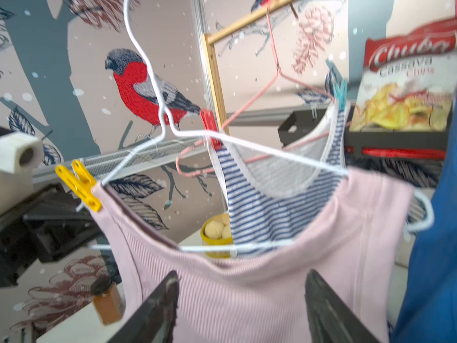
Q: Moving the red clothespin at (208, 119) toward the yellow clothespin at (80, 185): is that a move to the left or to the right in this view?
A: left
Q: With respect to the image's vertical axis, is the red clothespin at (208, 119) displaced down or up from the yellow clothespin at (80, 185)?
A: up
